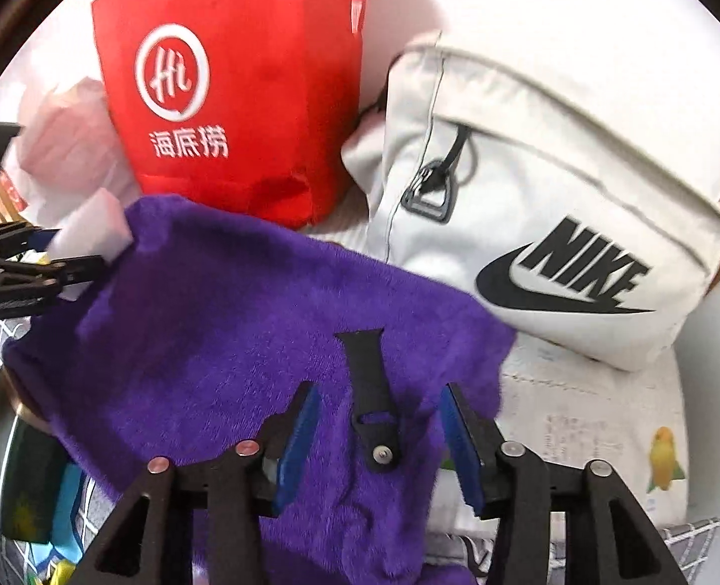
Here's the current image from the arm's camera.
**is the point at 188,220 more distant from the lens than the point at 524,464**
yes

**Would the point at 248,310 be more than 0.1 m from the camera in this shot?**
yes

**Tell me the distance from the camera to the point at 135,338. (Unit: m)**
0.193 m

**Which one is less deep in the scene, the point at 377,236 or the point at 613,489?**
the point at 613,489

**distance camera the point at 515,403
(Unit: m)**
0.181 m

